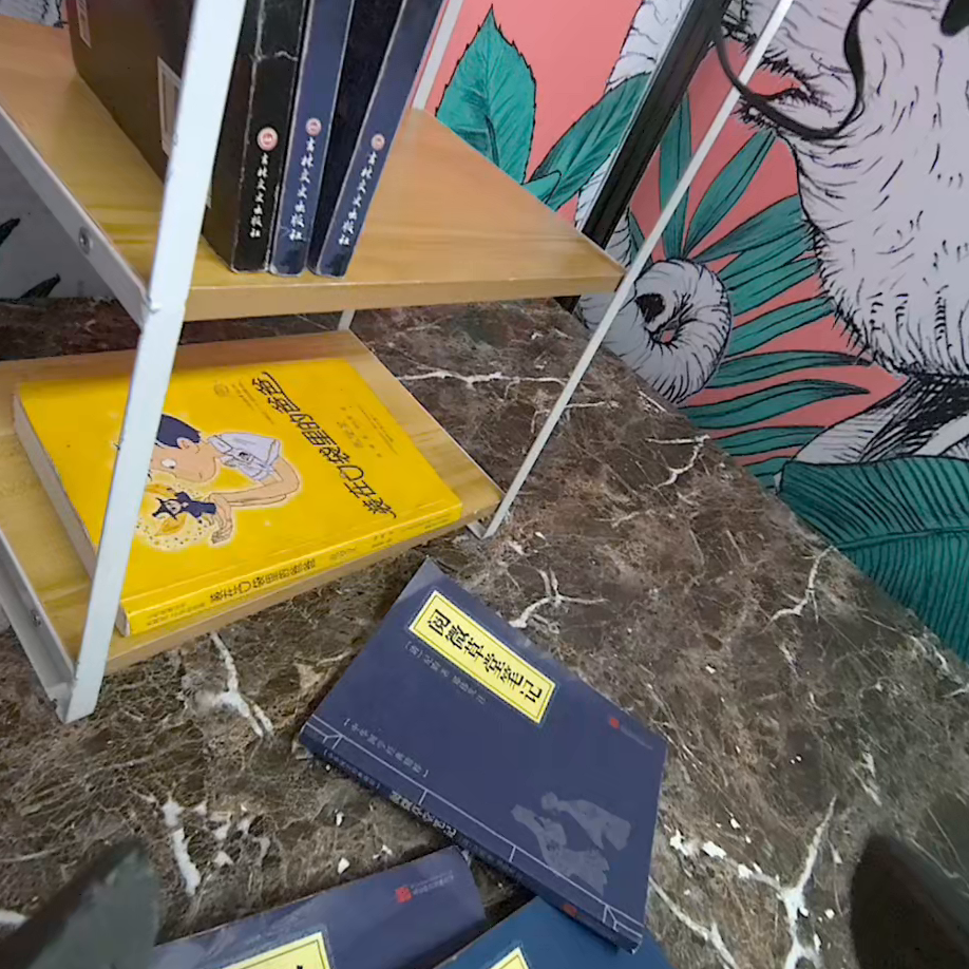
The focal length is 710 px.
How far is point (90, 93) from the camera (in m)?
0.287
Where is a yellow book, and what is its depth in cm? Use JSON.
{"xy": [289, 483], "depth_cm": 40.8}
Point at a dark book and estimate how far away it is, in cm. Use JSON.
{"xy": [458, 721], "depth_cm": 38.9}
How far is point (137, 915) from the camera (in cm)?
9.1
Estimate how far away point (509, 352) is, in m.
0.782
